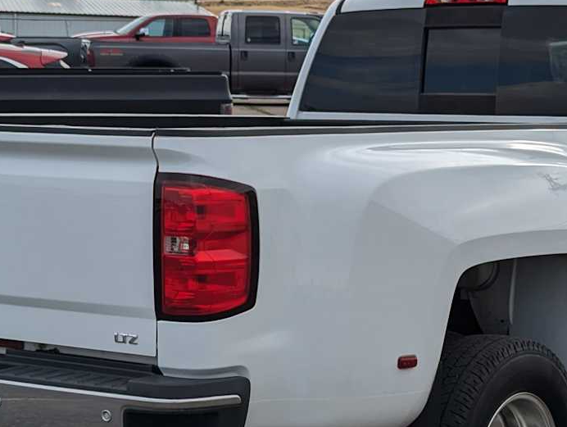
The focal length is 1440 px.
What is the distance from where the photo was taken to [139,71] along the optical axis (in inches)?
594

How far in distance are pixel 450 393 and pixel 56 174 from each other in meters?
1.33

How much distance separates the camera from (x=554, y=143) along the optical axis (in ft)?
16.0

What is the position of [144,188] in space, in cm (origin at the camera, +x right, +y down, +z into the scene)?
(-37, -7, 384)

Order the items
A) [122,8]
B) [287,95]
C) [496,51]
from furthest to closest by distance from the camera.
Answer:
[122,8] > [287,95] > [496,51]

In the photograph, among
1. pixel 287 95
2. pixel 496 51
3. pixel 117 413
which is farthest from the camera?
pixel 287 95

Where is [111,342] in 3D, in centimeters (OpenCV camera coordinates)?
(-46, 35, 392)

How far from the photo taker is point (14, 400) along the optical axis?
397cm

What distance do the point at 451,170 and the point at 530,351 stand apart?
2.18ft

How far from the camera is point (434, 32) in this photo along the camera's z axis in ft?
20.3

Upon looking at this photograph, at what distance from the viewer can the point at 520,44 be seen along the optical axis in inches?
234

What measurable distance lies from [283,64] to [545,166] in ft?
78.5

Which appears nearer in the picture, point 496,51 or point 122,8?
point 496,51

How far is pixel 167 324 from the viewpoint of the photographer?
382 cm

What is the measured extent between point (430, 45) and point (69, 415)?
291 centimetres

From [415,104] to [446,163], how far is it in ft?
6.21

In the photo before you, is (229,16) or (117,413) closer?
(117,413)

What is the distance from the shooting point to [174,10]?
232 ft

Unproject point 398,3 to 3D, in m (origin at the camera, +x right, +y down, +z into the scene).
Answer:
(0.50, -0.91, 6.28)

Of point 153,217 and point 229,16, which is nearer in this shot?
point 153,217

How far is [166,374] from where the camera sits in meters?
3.85

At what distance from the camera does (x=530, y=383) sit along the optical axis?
4.56 metres

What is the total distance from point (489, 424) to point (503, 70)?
204 centimetres
